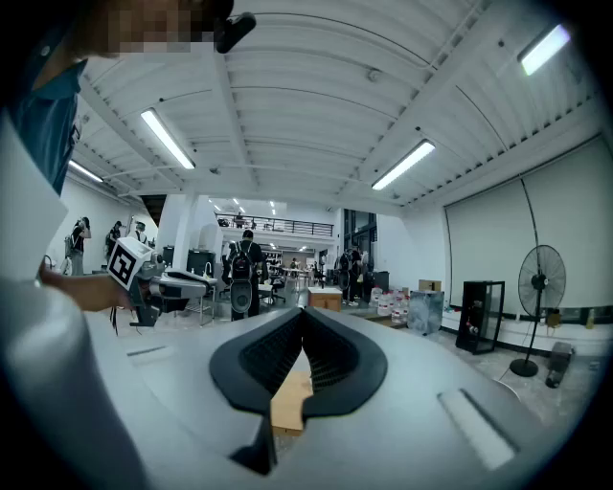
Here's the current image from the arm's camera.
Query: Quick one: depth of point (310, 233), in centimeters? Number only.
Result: 580
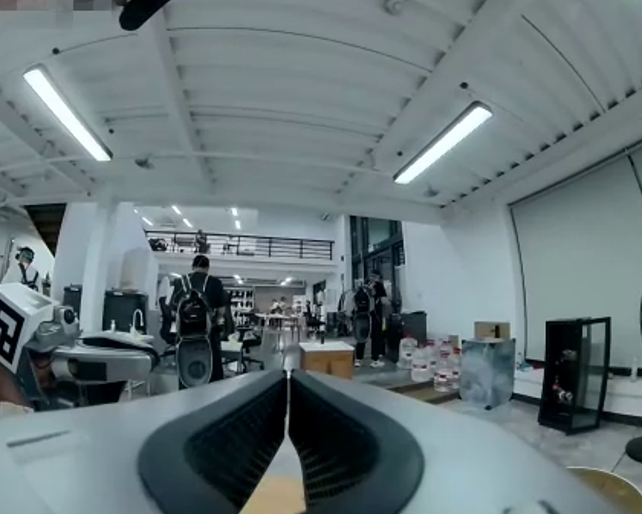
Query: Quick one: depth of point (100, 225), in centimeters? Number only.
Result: 238
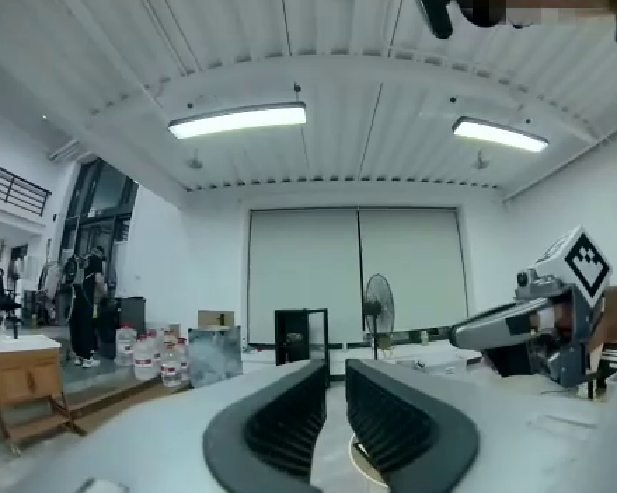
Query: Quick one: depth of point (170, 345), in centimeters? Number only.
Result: 233
